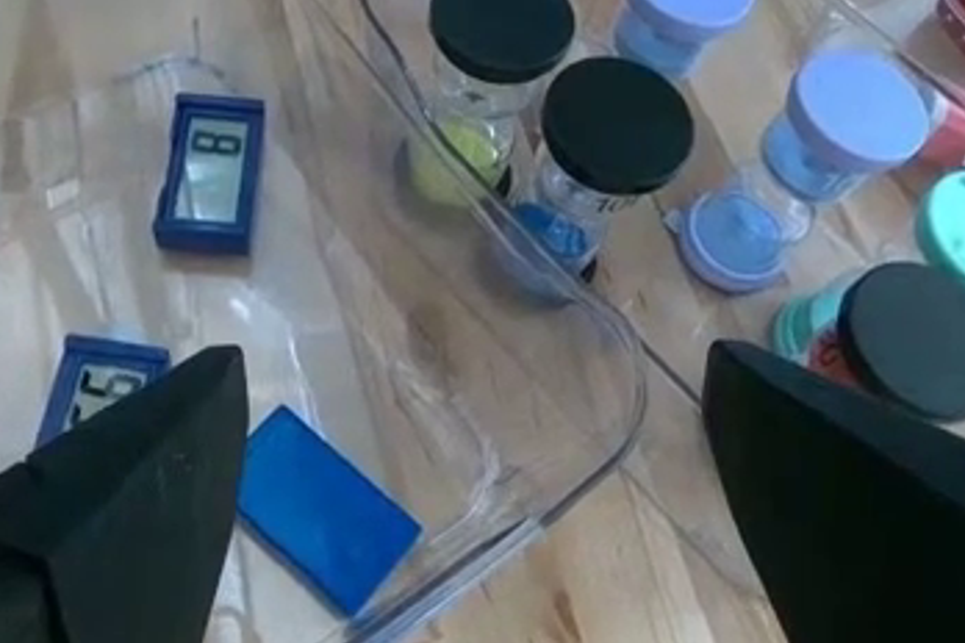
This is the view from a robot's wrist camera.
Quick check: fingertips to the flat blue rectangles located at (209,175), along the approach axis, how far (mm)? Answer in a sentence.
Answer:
Moving straight along its axis, the tool tip reaches the level of the flat blue rectangles located at (209,175) after 230 millimeters.
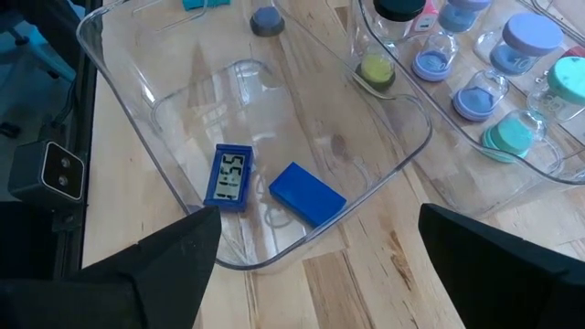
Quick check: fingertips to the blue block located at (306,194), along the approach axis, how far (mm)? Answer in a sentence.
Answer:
Moving straight along its axis, the tool tip reaches the level of the blue block located at (306,194) after 139 millimeters.
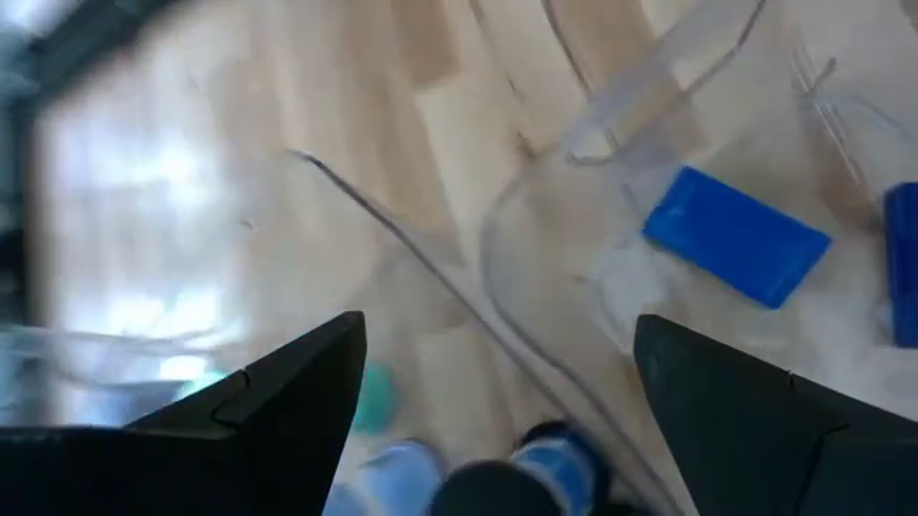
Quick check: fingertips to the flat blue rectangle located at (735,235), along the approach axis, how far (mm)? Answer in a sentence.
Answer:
Moving straight along its axis, the tool tip reaches the level of the flat blue rectangle located at (735,235) after 91 millimeters.
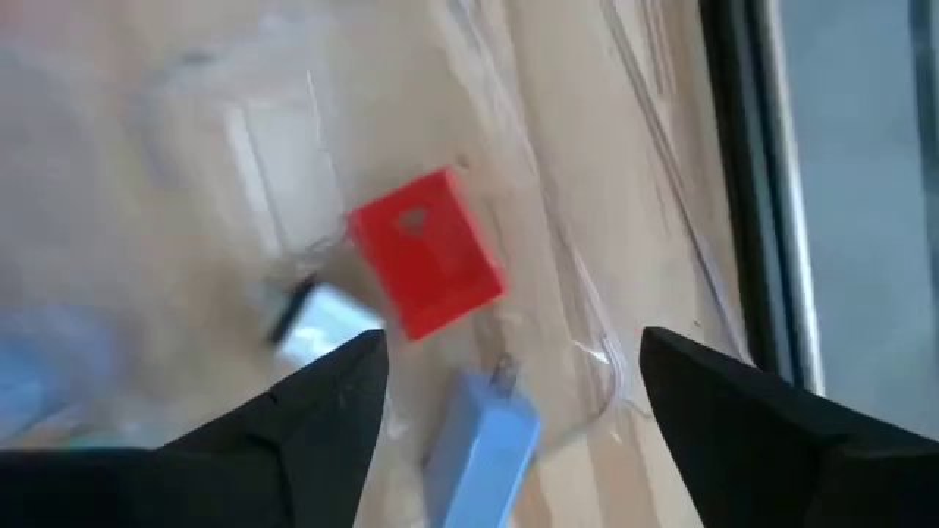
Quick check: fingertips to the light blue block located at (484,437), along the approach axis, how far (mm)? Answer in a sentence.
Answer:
Moving straight along its axis, the tool tip reaches the level of the light blue block located at (484,437) after 44 millimeters.
